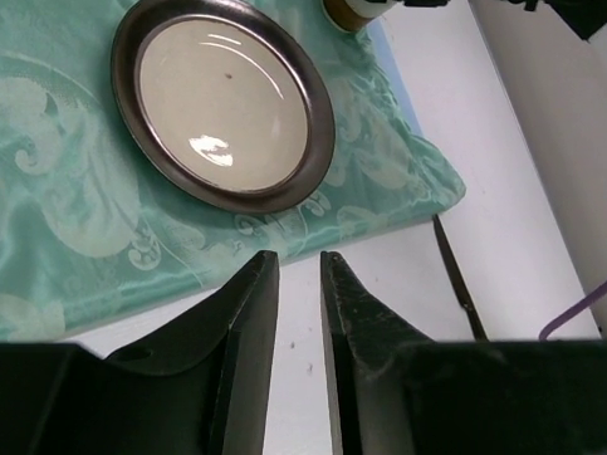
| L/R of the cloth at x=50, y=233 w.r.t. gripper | left |
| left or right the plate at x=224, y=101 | left |
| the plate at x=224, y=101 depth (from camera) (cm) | 45.5 |
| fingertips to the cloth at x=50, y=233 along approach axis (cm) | 11.5 |
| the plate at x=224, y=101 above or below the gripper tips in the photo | above |
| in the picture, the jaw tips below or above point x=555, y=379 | above |
